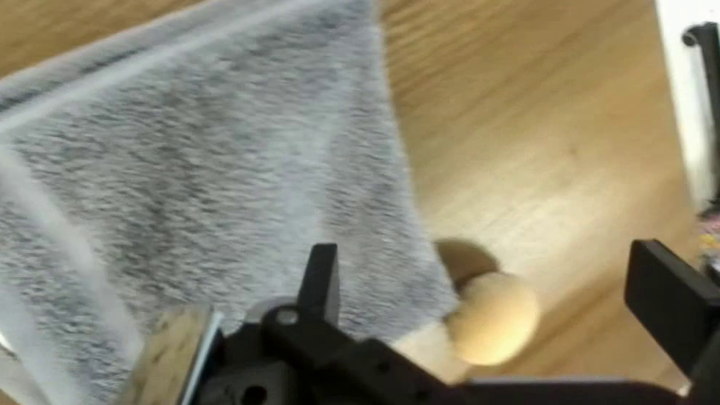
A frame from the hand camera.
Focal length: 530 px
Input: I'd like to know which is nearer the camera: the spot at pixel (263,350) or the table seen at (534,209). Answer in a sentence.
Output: That would be the spot at pixel (263,350).
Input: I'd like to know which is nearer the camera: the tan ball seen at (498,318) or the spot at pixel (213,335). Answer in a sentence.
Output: That would be the spot at pixel (213,335).
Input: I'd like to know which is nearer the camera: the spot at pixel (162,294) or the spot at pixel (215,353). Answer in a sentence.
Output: That would be the spot at pixel (215,353).
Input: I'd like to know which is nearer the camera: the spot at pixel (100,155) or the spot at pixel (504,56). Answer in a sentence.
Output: That would be the spot at pixel (100,155).
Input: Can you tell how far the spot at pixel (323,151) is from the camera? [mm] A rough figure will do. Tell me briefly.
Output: Looks like 213 millimeters.
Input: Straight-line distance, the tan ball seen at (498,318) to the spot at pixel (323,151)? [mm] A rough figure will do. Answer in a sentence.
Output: It comes to 129 millimeters.
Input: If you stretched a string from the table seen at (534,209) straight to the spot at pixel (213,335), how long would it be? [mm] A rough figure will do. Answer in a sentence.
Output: It comes to 214 millimeters.
